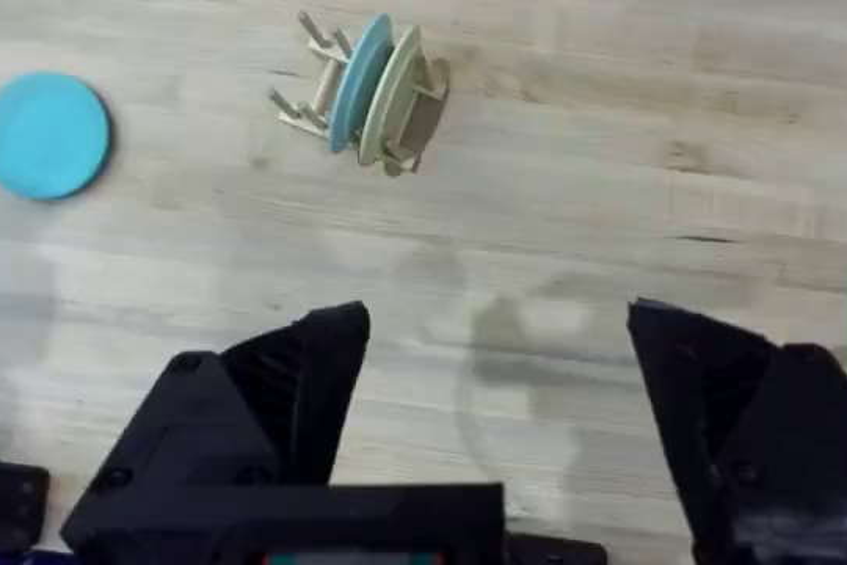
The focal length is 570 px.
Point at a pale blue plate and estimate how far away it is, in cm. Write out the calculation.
Location: (46, 116)
Edges: (47, 72), (47, 198)
Apparent span = 198 - 72 = 126 px
Real span ≈ 11.5 cm
Depth = focal length × real span / apparent span = 570 × 11.5 / 126 = 52.0 cm
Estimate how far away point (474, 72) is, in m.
0.52
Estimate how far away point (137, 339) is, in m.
0.51
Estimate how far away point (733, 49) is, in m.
0.52
